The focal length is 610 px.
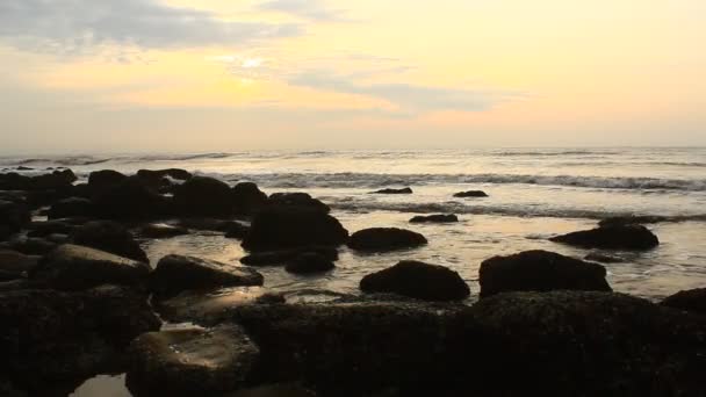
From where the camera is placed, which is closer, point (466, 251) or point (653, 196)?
point (466, 251)

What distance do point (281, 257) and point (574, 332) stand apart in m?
6.61

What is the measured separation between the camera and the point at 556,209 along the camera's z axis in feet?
62.6

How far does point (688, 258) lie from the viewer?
1063cm

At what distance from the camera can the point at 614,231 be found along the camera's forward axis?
1163 cm

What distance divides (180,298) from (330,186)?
26.2m

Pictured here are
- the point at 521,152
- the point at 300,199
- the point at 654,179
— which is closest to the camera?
the point at 300,199

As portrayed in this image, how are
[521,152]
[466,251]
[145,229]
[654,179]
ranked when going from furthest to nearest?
[521,152] → [654,179] → [145,229] → [466,251]

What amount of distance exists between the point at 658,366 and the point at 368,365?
2043mm

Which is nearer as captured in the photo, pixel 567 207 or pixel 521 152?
pixel 567 207

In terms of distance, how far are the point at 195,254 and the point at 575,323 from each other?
8.26 metres

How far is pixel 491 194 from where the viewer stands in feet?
82.4

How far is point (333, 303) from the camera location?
230 inches

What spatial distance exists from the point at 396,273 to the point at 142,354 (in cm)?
370

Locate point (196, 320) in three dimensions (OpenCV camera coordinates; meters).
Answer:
(-1.60, 1.26, 6.29)

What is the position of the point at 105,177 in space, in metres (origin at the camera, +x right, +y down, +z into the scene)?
(-10.39, -0.90, 25.66)

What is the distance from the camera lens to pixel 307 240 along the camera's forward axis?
1236cm

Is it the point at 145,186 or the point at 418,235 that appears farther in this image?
the point at 145,186

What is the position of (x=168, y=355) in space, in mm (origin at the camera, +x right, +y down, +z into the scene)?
(-1406, 1202, 4676)

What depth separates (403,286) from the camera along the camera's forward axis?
24.9 ft

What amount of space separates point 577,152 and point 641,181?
32.4 m

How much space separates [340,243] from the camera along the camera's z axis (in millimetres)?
12492

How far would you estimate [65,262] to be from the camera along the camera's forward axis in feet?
25.3
